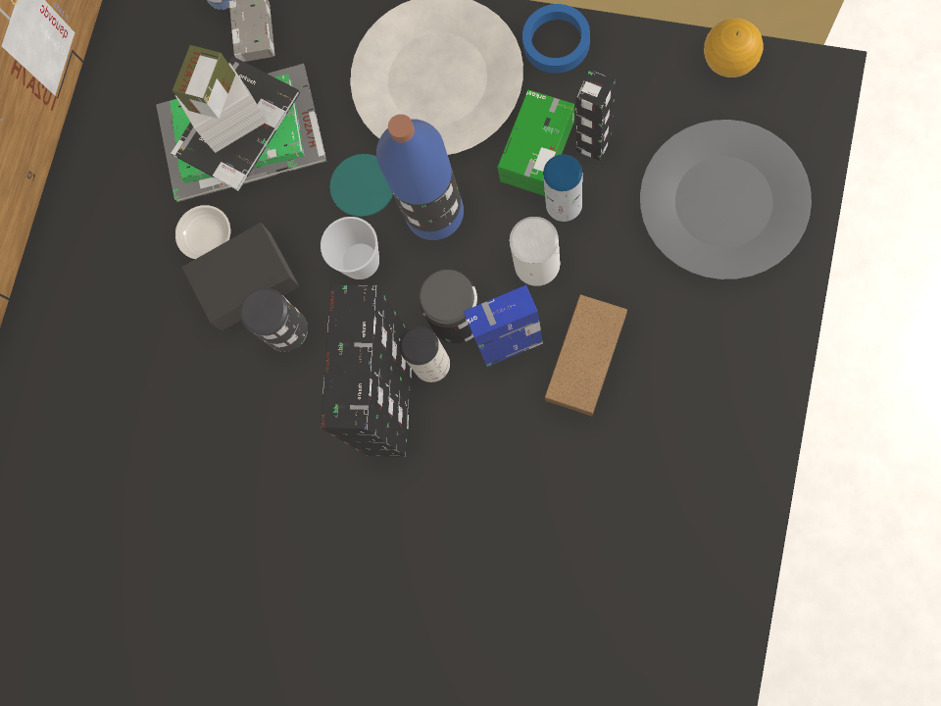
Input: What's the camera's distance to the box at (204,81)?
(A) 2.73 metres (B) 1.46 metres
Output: (B)
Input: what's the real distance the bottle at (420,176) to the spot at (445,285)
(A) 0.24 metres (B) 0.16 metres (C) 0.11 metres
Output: (B)
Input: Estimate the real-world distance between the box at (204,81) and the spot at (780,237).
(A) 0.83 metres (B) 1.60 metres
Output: (A)
